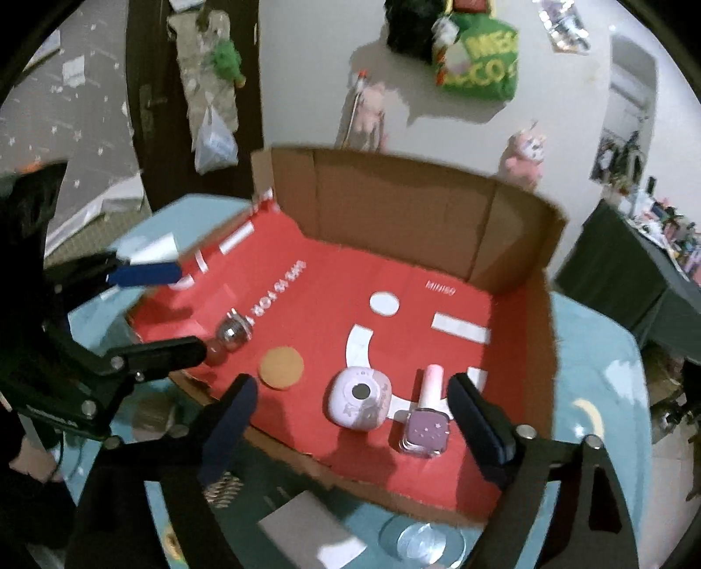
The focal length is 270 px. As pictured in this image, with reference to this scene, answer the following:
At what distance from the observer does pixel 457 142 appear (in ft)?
3.19

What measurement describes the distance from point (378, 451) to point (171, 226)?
21.04 inches

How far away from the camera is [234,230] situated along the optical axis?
30.2 cm

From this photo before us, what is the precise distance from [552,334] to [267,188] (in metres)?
0.37

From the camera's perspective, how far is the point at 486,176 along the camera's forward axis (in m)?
0.22

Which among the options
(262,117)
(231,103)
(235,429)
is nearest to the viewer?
(235,429)

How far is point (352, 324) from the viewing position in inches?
10.55

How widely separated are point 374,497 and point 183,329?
0.24 meters

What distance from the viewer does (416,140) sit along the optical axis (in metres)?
1.05

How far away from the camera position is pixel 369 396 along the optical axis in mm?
189

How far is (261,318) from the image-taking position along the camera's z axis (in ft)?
0.89

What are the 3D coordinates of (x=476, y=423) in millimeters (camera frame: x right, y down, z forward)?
(44, 42, 80)

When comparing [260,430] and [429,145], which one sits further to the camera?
[429,145]

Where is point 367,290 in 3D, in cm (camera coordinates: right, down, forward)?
(1.8, -1.5, 30.3)

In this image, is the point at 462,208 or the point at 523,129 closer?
the point at 462,208

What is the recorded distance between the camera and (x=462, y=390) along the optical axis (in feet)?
0.31

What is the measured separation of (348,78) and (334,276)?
121.6 cm

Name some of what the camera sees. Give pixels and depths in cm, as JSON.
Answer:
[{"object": "pale lilac rounded case", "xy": [358, 402], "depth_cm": 18.5}, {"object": "purple nail polish bottle", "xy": [424, 429], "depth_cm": 17.5}, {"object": "red floor", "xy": [333, 289], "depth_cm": 30.4}]
